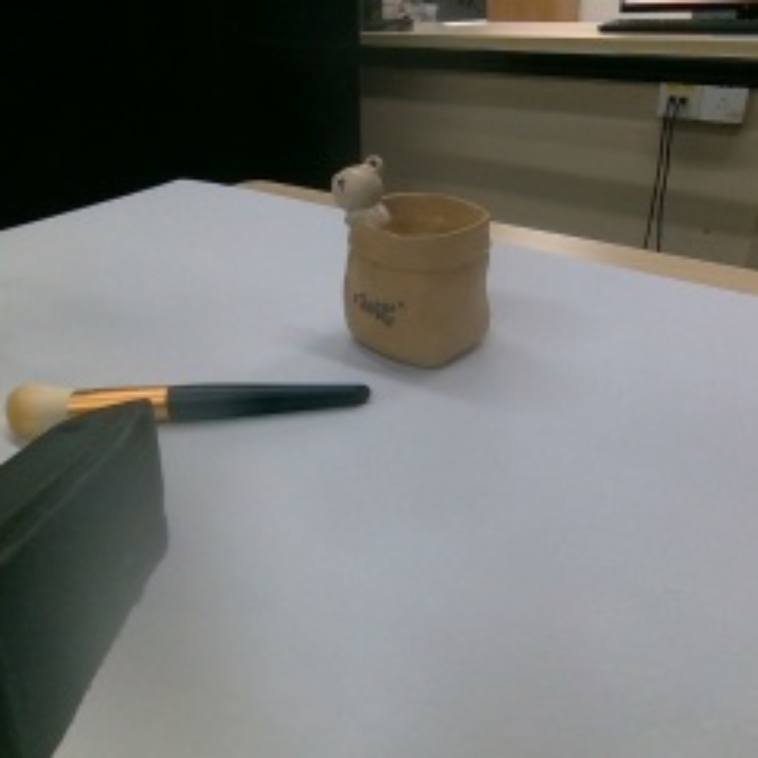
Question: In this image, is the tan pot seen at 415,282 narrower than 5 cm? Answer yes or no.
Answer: No.

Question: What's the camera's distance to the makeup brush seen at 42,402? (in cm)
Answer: 31.9 cm.

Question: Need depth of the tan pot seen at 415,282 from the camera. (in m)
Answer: 0.350 m.

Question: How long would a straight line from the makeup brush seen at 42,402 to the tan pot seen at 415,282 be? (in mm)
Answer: 187 mm.

